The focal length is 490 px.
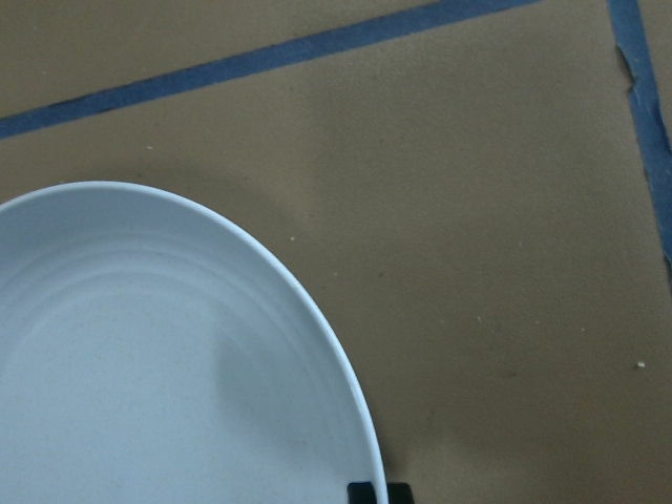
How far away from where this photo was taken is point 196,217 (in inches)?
7.06

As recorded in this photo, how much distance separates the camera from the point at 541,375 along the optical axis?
0.566ft

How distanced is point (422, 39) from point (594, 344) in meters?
0.13

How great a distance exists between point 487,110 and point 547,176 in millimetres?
33

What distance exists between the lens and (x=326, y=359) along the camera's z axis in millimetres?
171

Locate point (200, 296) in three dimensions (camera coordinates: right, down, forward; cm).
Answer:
(-5.4, 1.8, 19.1)

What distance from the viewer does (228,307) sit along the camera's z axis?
0.618 ft

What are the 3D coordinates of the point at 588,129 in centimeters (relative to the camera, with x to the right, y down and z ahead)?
(9.1, -4.4, 17.5)

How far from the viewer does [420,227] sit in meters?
0.18

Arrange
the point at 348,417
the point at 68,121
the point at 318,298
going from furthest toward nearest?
the point at 68,121
the point at 318,298
the point at 348,417

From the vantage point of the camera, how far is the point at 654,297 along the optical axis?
16.7 cm

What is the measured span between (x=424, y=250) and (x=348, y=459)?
0.261ft

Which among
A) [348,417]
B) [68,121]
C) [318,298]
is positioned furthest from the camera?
[68,121]

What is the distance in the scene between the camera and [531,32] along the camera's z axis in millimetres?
181

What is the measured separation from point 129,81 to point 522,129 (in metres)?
0.17

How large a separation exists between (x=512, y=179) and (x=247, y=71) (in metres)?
0.12

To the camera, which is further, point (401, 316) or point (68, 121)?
point (68, 121)

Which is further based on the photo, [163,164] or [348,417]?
[163,164]

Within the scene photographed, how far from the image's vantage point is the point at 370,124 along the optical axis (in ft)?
0.63

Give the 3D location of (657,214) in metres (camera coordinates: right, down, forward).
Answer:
(0.112, -0.012, 0.169)

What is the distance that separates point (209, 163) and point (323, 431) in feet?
0.38

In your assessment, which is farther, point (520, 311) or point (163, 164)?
point (163, 164)

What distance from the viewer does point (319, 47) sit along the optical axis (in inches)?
7.76
